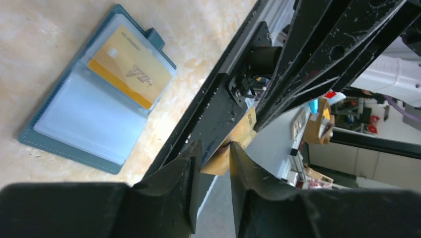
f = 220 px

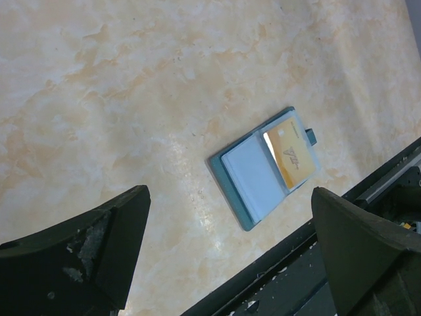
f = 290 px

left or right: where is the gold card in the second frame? Right
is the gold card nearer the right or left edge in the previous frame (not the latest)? Left
